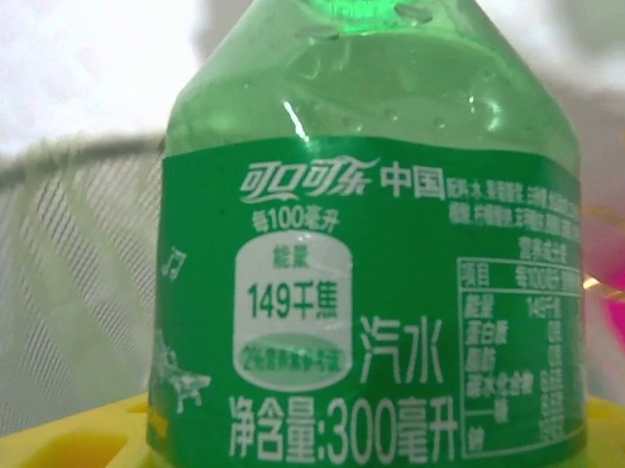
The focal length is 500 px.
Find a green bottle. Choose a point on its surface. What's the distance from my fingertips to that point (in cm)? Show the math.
Where the fingertips would meet: pixel (371, 410), depth ≈ 9.5 cm
Green bottle: pixel (366, 390), depth ≈ 5.6 cm
Ahead = object depth - fingertip depth = 5.6 - 9.5 = -3.9 cm
Right of the fingertips ≈ -0.1 cm
Down from the fingertips ≈ -1.5 cm
Total distance = sqrt(ahead^2 + right^2 + down^2) = sqrt((-3.9)^2 + (-0.1)^2 + (-1.5)^2) = 4.2 cm
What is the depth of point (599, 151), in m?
0.323
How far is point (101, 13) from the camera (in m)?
0.306
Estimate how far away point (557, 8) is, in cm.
25.9
